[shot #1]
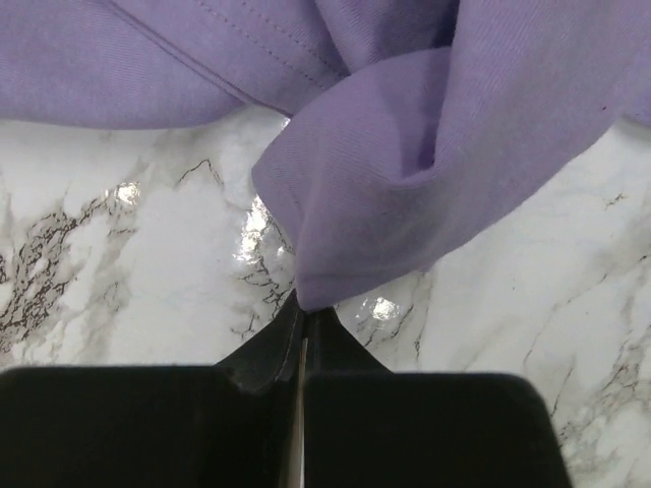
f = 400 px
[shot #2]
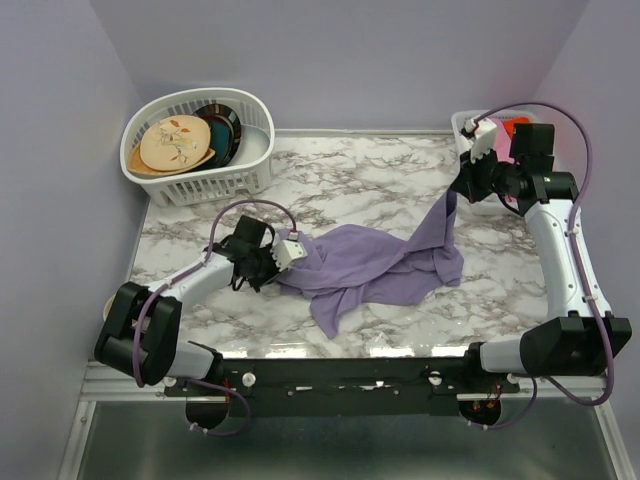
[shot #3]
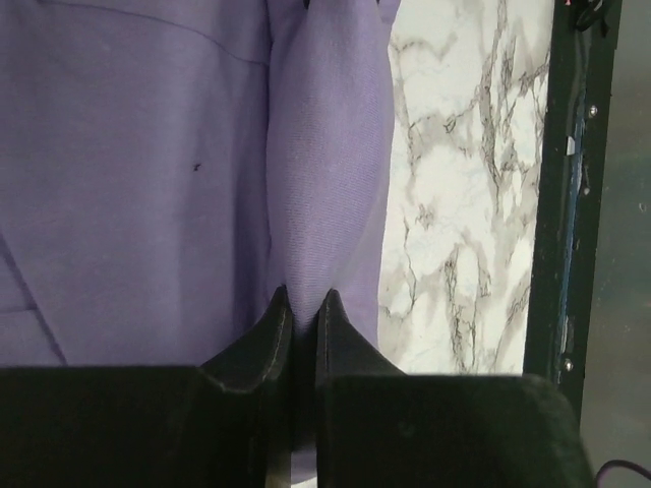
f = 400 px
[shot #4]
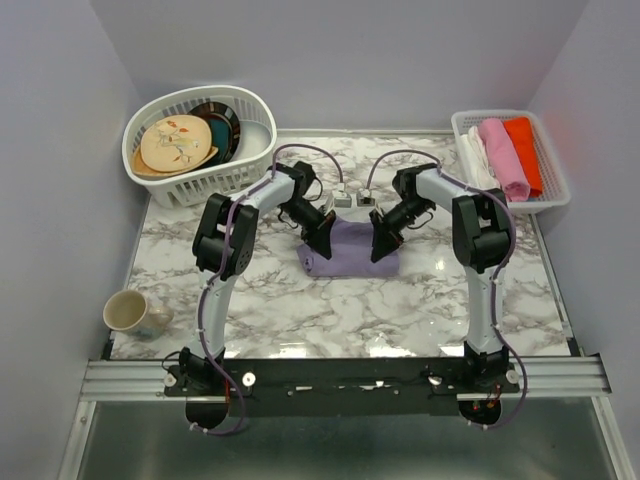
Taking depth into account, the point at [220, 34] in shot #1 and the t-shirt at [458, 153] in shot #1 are 7.7 cm apart.
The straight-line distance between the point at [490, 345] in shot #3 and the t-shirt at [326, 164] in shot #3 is 23.0 cm.
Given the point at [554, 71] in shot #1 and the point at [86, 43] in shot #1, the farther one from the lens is the point at [86, 43] in shot #1.
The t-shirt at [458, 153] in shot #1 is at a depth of 7.1 cm.
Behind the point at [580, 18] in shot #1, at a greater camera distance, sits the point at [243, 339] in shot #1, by 9.8 cm.
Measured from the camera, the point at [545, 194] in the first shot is 14.1 cm away.
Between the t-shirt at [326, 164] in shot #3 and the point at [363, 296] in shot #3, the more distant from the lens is the point at [363, 296] in shot #3.
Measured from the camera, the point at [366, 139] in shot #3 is 13.9 cm away.
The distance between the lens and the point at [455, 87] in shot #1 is 7.0 cm.
